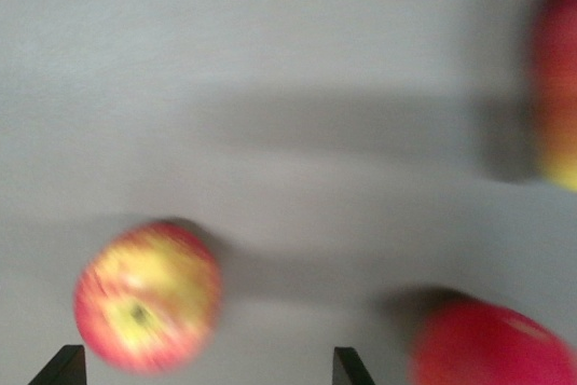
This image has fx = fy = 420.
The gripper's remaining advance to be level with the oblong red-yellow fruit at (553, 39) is 35 mm.
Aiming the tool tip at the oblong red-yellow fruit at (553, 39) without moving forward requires 154 mm right and 137 mm up.
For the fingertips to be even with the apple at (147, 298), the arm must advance 28 mm.
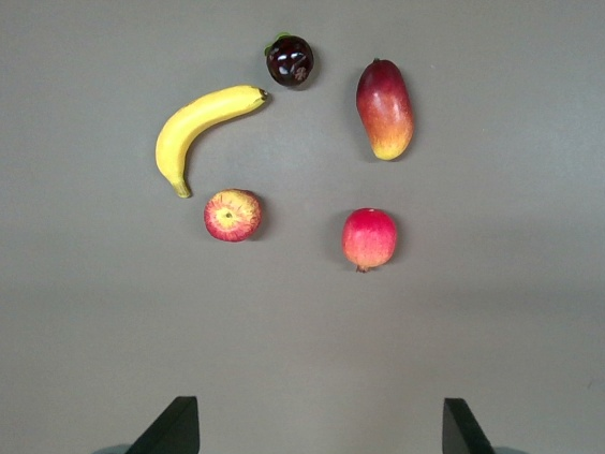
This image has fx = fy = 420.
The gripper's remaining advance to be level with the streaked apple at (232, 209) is 392 mm.
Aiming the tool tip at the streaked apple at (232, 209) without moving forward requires 141 mm left and 97 mm up.
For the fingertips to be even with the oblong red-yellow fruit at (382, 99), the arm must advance 365 mm.
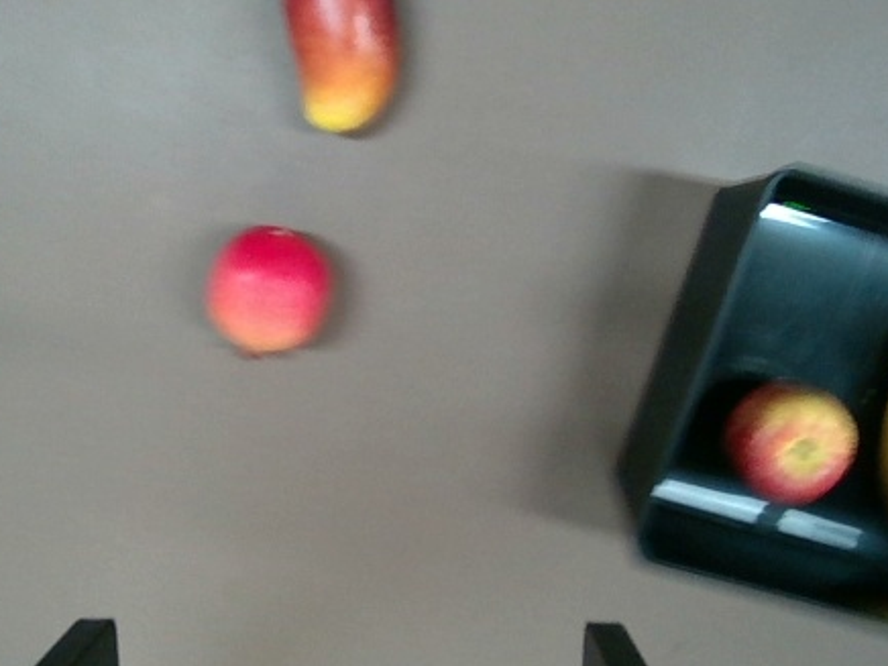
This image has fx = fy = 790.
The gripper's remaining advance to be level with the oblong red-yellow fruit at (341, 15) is 302 mm.
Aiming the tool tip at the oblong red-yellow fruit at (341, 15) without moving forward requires 23 mm left and 235 mm up.
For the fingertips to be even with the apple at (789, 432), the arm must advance 320 mm.
